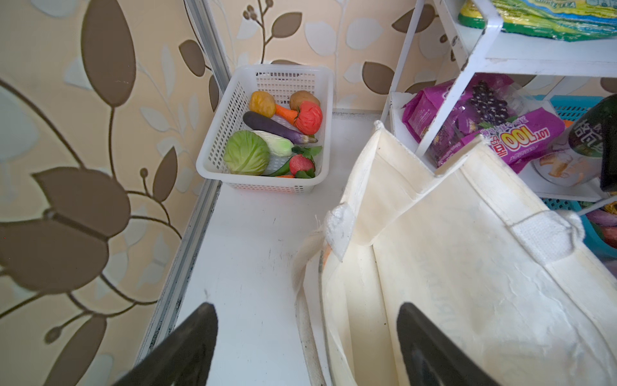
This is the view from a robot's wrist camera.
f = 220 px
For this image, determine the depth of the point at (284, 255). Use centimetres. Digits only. 43.9
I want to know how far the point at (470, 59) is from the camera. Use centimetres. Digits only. 17.7
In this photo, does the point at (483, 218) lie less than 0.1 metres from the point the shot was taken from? no
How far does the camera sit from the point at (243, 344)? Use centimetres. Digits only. 36.8
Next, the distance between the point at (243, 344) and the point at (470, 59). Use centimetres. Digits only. 46.4
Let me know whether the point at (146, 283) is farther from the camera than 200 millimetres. yes
